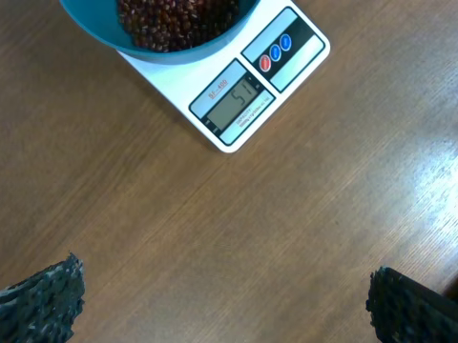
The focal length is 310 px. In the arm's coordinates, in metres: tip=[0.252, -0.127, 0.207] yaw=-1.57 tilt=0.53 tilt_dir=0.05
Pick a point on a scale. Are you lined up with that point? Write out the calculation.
Scale: at (227, 90)
Going straight down, the gripper lands at: (236, 221)
Offset right in the image ≈ -0.010 m
Offset up in the image ≈ 0.128 m
Image right, in the arm's axes = (cos(yaw), sin(yaw)) = (cos(-1.57), sin(-1.57)) = (0.001, -1.000)
Image up, in the arm's axes = (-sin(yaw), cos(yaw)) = (1.000, 0.001)
Move = offset right × image right + offset up × image up = -0.010 × (0.001, -1.000) + 0.128 × (1.000, 0.001) = (0.128, 0.010) m
New position = tip + move = (0.252, -0.127) + (0.128, 0.010) = (0.380, -0.117) m
Length of the move = √(0.128² + 0.010²) = 0.128 m
Lined up (within 0.02 m)? 0.128 ≥ 0.02, so no
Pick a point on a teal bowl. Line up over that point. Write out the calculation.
Teal bowl: at (92, 13)
Going straight down, the gripper lands at: (236, 221)
Offset right in the image ≈ -0.118 m
Offset up in the image ≈ 0.173 m
Image right, in the arm's axes = (cos(yaw), sin(yaw)) = (cos(-1.57), sin(-1.57)) = (0.001, -1.000)
Image up, in the arm's axes = (-sin(yaw), cos(yaw)) = (1.000, 0.001)
Move = offset right × image right + offset up × image up = -0.118 × (0.001, -1.000) + 0.173 × (1.000, 0.001) = (0.173, 0.118) m
New position = tip + move = (0.252, -0.127) + (0.173, 0.118) = (0.425, -0.009) m
Length of the move = √(0.173² + 0.118²) = 0.209 m
Lined up to begin with (within 0.02 m)? 0.209 ≥ 0.02, so no
